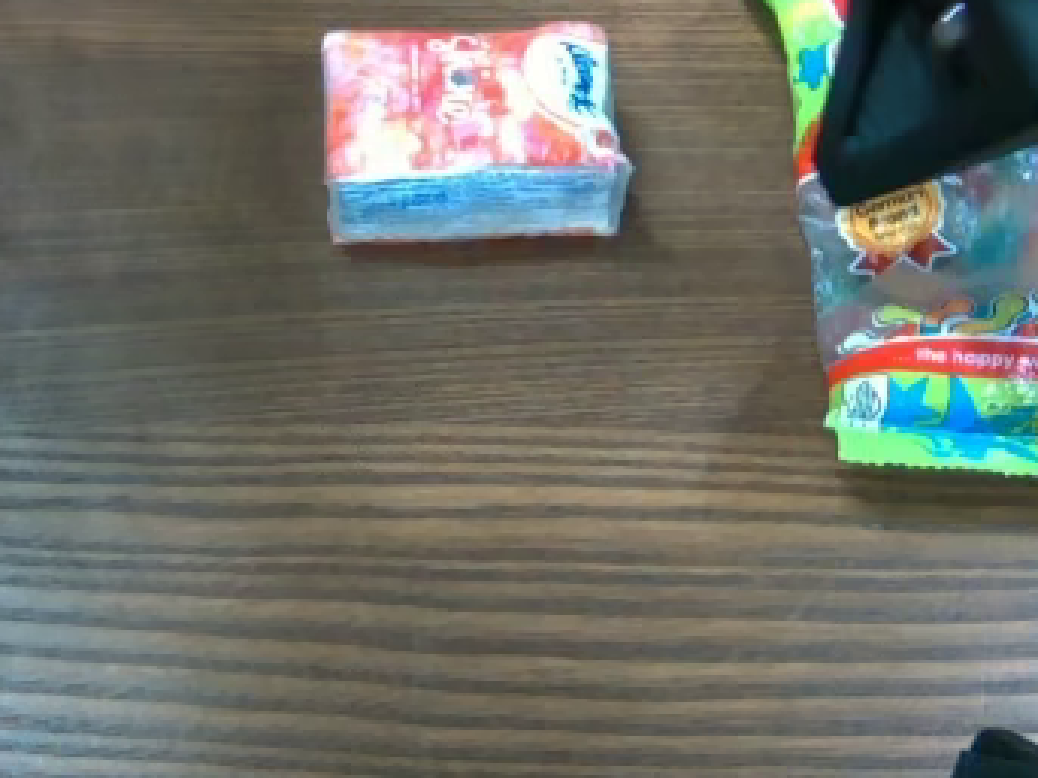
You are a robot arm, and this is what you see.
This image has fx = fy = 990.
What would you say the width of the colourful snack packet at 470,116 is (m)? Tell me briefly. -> Looks like 0.069 m.
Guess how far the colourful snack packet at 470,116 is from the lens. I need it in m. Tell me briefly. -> Somewhere near 0.238 m.
